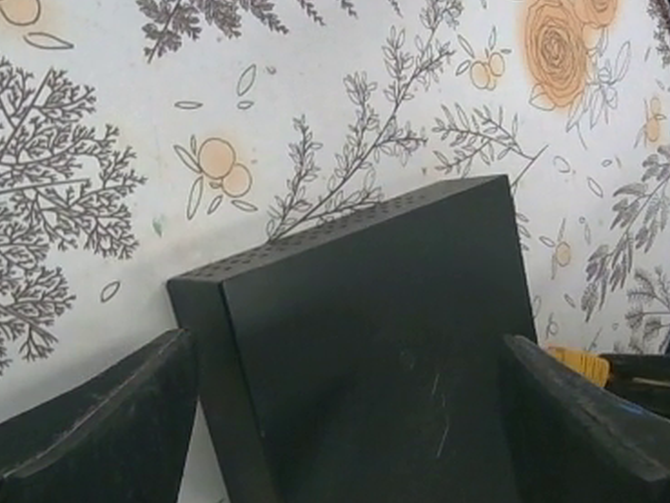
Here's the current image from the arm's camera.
proximity winner point (592, 293) vs point (656, 394): point (656, 394)
distance from camera to point (31, 149) (metres): 0.146
farther item, point (13, 344) vs point (358, 49): point (358, 49)
point (523, 118) distance from lens (metres): 0.251
camera depth of point (465, 451) (metres): 0.192
